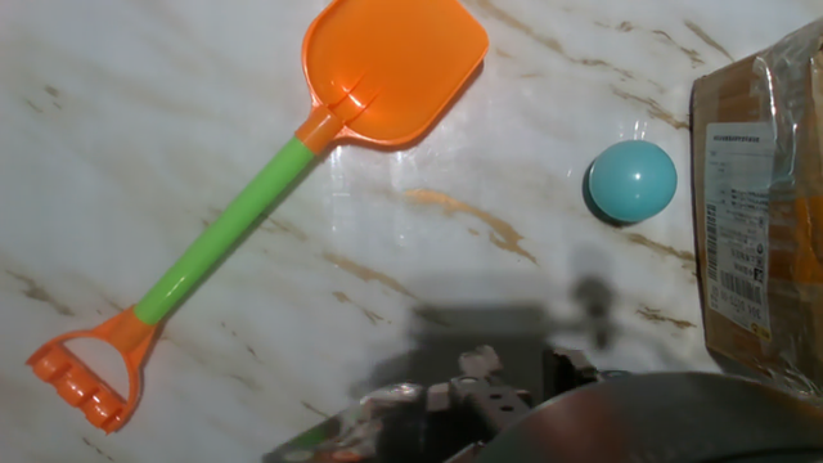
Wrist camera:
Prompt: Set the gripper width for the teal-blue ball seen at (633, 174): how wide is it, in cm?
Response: approx. 5.5 cm

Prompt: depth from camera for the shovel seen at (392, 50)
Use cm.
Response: approx. 40.3 cm

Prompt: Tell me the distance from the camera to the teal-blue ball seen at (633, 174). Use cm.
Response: approx. 38.1 cm

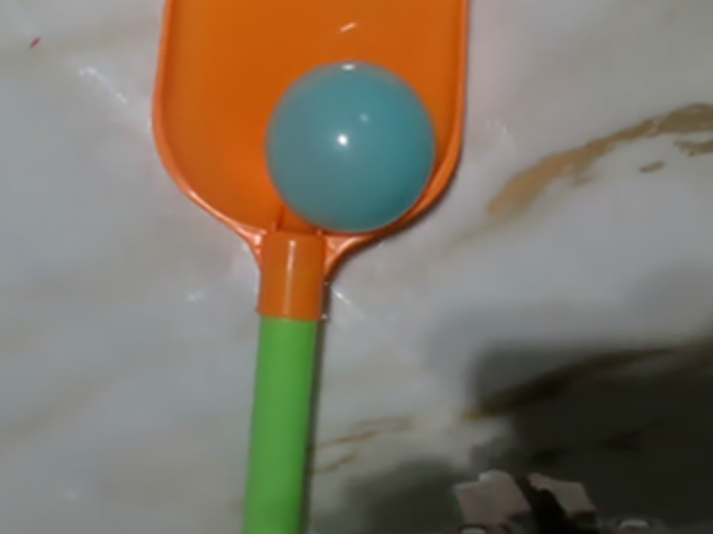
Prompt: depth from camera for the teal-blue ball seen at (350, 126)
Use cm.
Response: approx. 30.9 cm

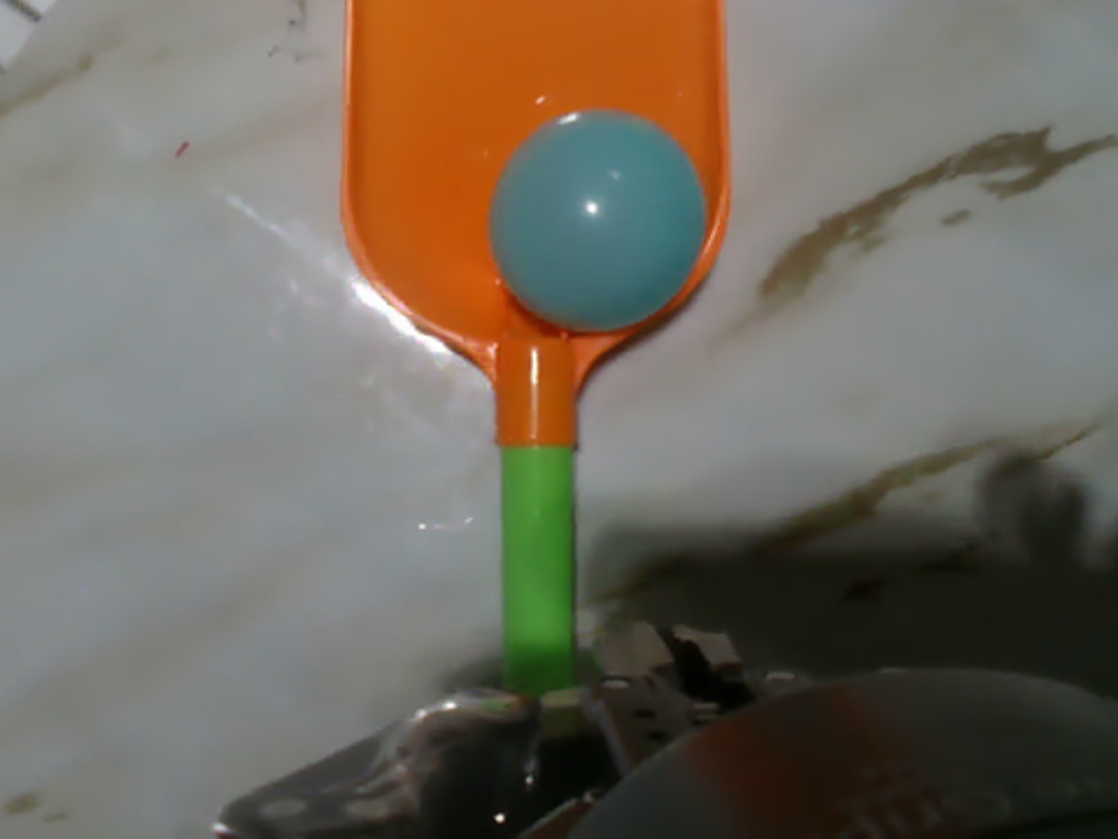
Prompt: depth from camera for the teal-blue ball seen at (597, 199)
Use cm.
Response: approx. 24.7 cm

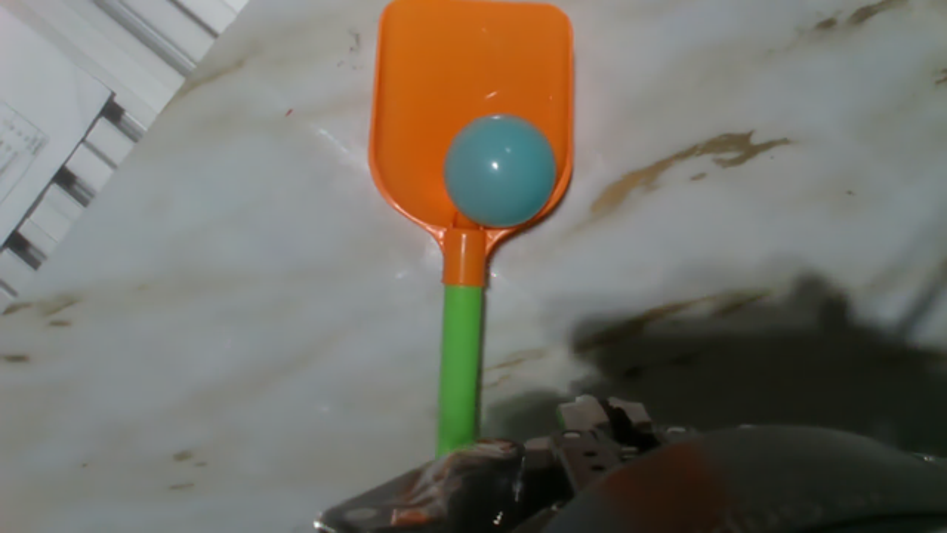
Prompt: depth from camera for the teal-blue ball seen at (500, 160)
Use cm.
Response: approx. 30.5 cm

